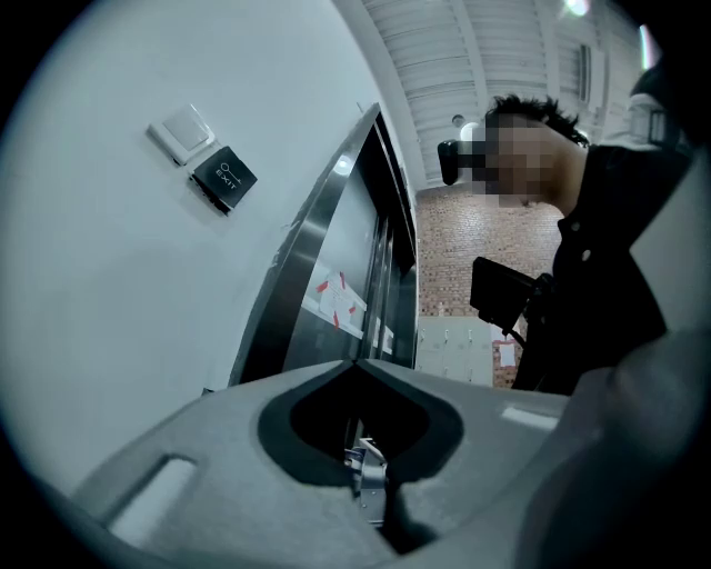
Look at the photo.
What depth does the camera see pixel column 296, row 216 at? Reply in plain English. From where the picture was taken, pixel column 296, row 216 is about 36.4 centimetres away.
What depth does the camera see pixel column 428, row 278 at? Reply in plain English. From where the picture was taken, pixel column 428, row 278 is about 280.3 centimetres away.
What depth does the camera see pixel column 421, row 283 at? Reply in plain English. From where the picture was taken, pixel column 421, row 283 is about 280.3 centimetres away.
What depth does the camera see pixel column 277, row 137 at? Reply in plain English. From where the picture was taken, pixel column 277, row 137 is about 30.8 centimetres away.
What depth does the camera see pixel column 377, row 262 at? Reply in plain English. From where the picture was taken, pixel column 377, row 262 is about 135.7 centimetres away.
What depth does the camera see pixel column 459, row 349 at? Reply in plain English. From where the picture was taken, pixel column 459, row 349 is about 172.9 centimetres away.
